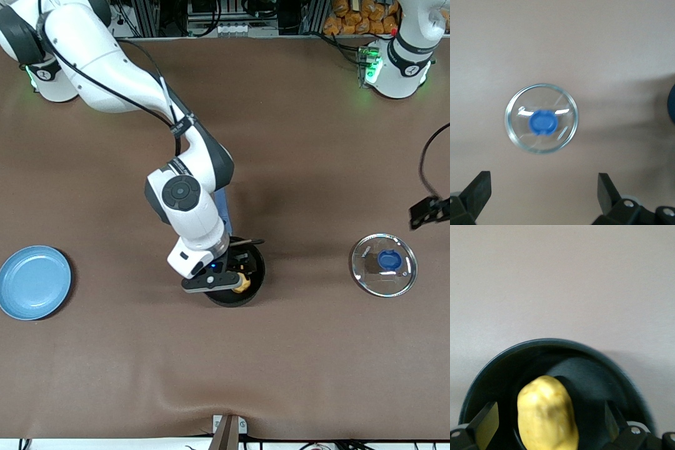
(1) How much left-right adjustment before the fingers are lined up with the lid at <542, 118>? (in centimeters) Digits only. Positive means right.
Solution: -2.1
(2) How far should I advance the hand so its fingertips are level with the lid at <542, 118>? (in centimeters) Digits only.
Solution: 23.9
